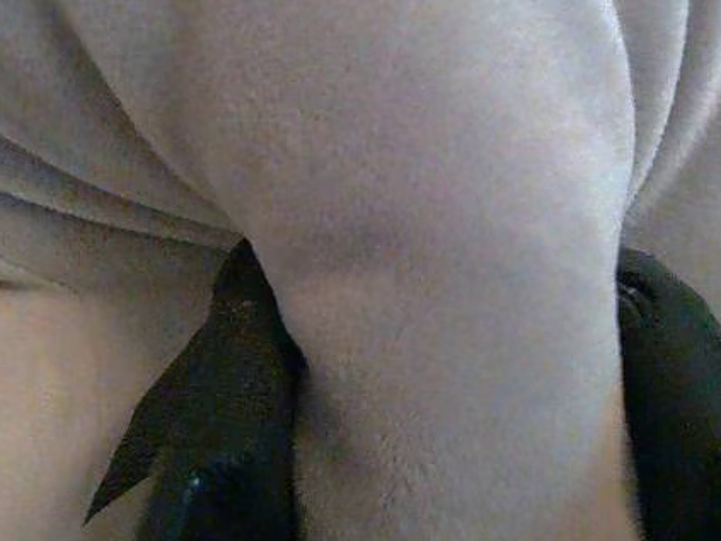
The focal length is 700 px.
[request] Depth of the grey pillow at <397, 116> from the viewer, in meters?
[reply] Approximately 0.060 m.
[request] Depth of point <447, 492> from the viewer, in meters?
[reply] Approximately 0.063 m.
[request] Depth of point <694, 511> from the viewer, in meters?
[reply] Approximately 0.062 m.
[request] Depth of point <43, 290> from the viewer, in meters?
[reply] Approximately 0.106 m.
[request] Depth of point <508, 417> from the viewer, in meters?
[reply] Approximately 0.063 m.
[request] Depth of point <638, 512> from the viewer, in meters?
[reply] Approximately 0.067 m.
